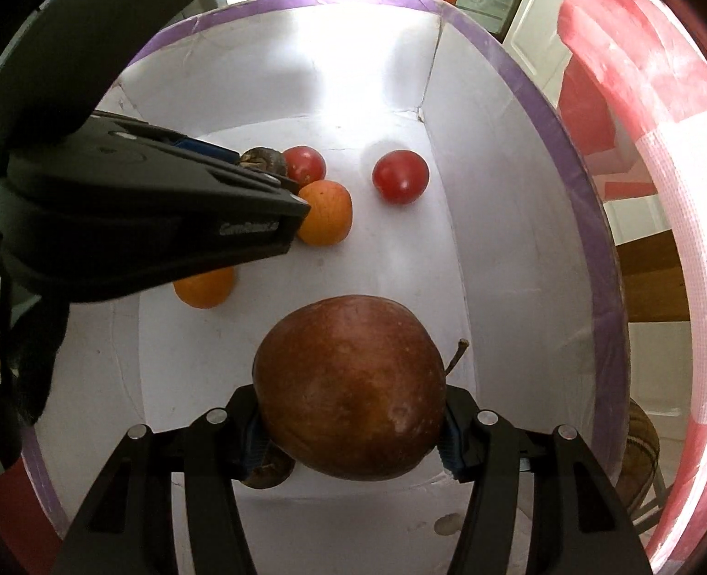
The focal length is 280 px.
Given the spot at pixel (401, 392) and the spot at pixel (240, 343), the farther one from the lens is the spot at pixel (240, 343).
From the spot at pixel (347, 72) to the spot at pixel (300, 245) it is 137 mm.
In this image, the depth of the spot at pixel (274, 511) is roughly 143 mm.
Taking depth into account, the spot at pixel (401, 392) and the spot at pixel (240, 343) are 128 mm apart.
